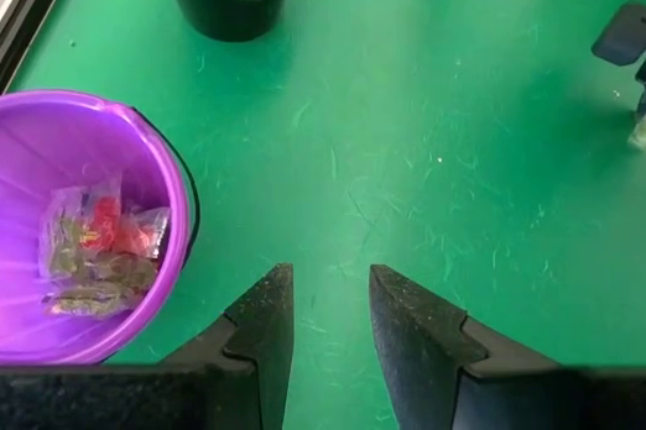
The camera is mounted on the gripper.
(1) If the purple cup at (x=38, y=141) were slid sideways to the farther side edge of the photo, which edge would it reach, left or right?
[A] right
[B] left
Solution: A
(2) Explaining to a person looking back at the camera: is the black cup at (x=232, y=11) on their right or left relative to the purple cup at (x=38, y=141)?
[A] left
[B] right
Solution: A
